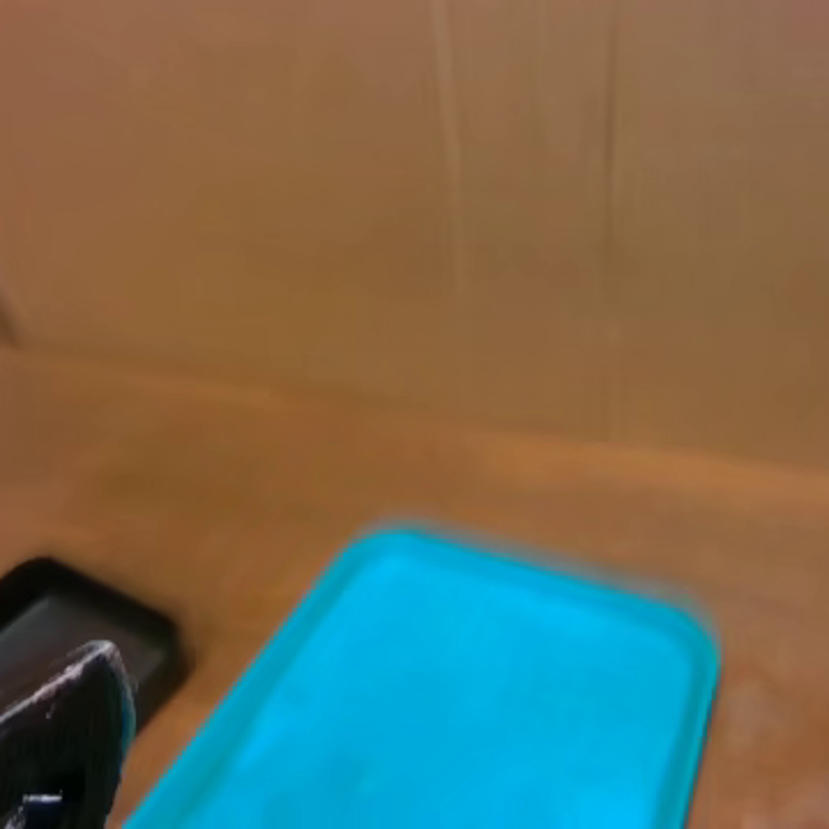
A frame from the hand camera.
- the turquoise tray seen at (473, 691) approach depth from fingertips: 12.3 inches
